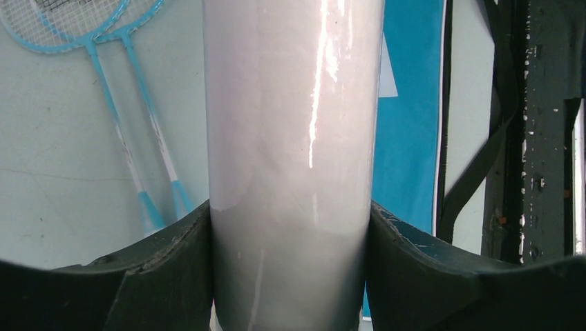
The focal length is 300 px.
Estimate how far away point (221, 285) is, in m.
0.107
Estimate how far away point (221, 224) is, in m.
0.101
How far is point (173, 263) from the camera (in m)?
0.081
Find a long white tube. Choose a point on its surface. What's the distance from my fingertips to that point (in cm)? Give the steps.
Where the fingertips would meet: pixel (291, 202), depth ≈ 14.9 cm
Long white tube: pixel (294, 49), depth ≈ 8.1 cm
Ahead = object depth − fingertip depth = 8.1 − 14.9 = -6.8 cm
Right of the fingertips ≈ 0.1 cm
Down from the fingertips ≈ -5.0 cm
Total distance = √(ahead² + right² + down²) = √((-6.8)² + 0.1² + (-5.0)²) = 8.4 cm
